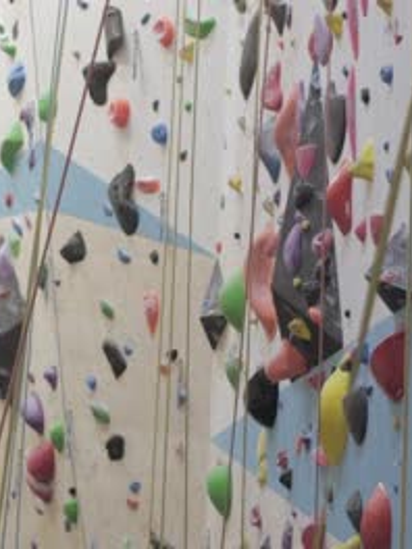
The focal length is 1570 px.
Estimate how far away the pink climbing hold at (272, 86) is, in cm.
564.7
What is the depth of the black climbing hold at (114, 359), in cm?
648.5
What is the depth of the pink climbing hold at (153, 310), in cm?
627.8
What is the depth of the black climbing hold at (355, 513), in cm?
508.5
